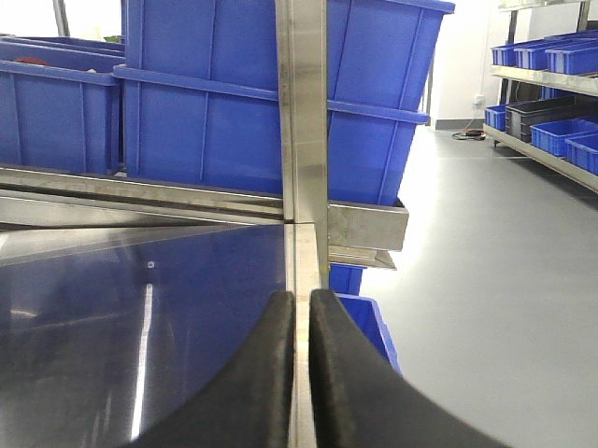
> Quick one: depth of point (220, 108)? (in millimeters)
708
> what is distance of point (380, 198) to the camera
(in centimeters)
75.5
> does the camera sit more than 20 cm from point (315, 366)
No
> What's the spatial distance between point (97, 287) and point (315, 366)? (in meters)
0.466
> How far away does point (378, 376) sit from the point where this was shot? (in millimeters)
77
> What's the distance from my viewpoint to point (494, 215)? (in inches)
109.3
